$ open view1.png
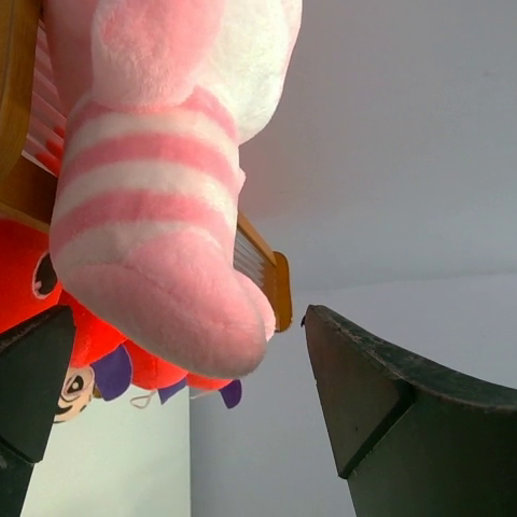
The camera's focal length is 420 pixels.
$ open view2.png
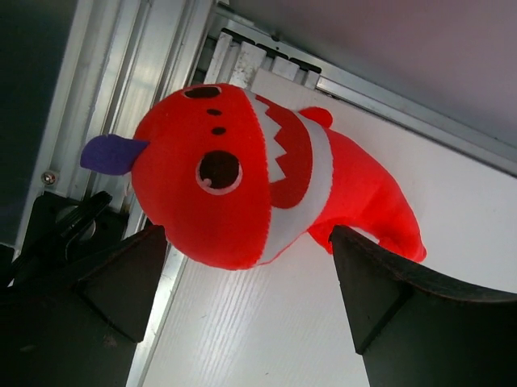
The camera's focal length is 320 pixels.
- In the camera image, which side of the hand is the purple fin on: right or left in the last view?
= left
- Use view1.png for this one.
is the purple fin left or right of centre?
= left
